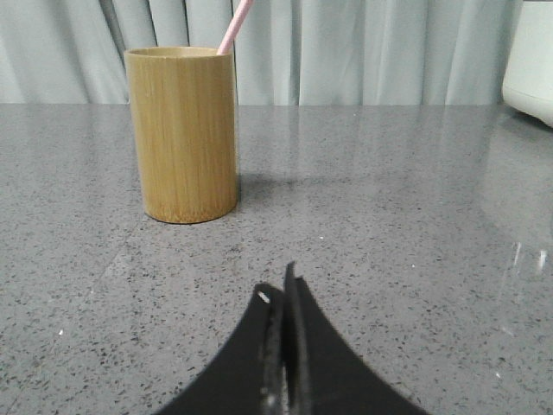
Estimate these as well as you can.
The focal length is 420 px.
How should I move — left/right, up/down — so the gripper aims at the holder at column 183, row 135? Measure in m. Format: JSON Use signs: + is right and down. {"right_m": -0.071, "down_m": -0.003}
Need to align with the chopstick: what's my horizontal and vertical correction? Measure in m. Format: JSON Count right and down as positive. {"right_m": -0.035, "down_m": -0.079}
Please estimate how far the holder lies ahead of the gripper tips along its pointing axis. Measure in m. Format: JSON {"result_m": 0.213}
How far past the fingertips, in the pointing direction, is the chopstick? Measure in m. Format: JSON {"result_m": 0.251}
